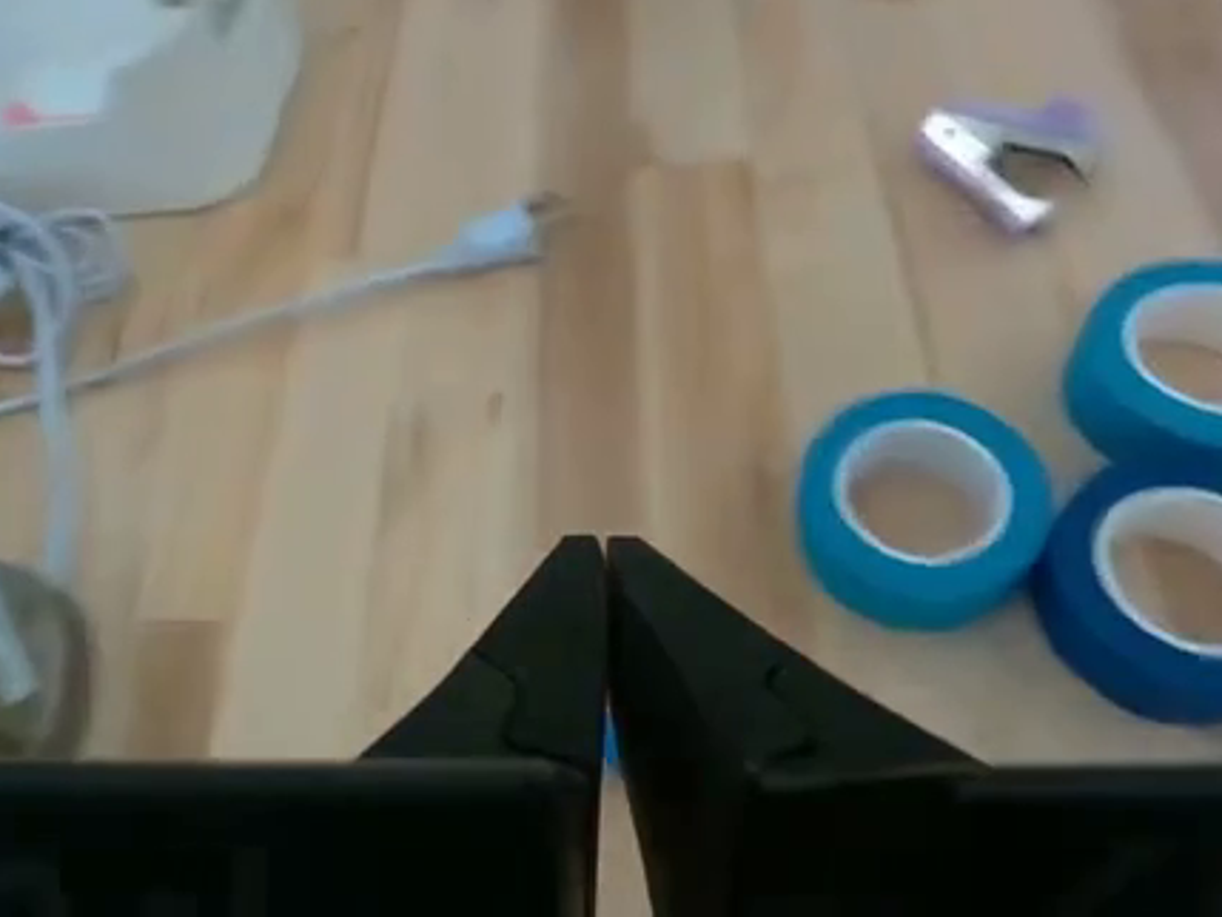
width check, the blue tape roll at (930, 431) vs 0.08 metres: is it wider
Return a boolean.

false

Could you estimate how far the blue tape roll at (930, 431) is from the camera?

9.8 inches

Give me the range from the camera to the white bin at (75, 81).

18.7 inches

